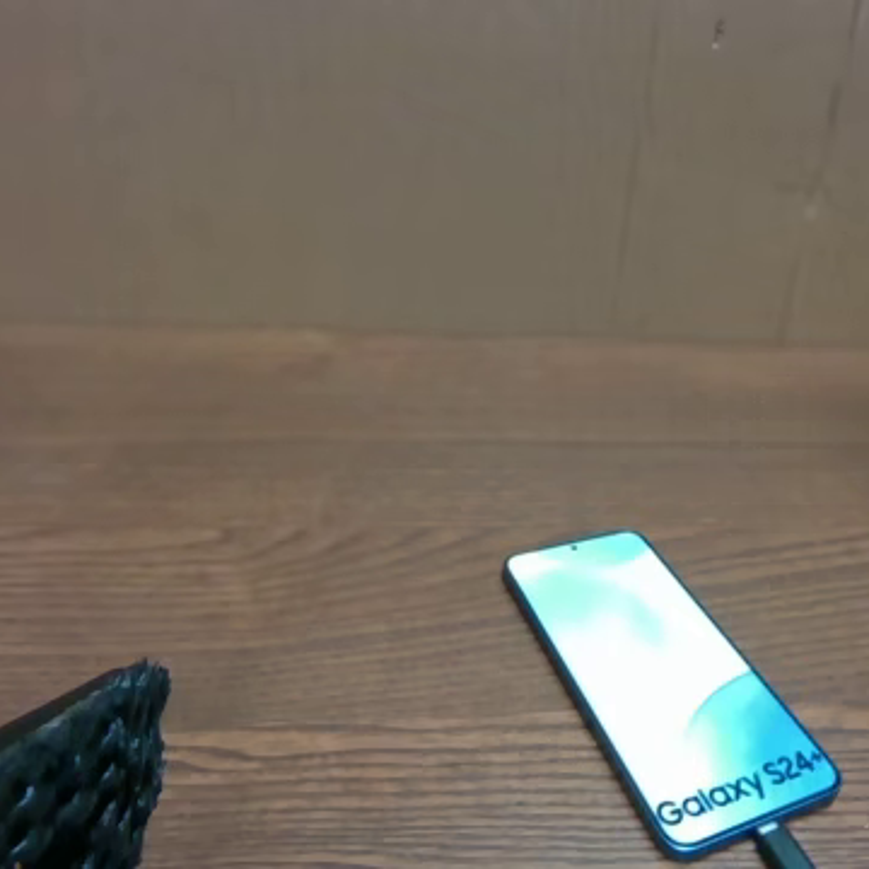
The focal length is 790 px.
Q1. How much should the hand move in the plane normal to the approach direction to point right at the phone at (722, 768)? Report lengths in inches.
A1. Right: 2.6 inches, down: 6.2 inches.

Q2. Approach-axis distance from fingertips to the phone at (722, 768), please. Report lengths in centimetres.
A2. About 12.8 centimetres.

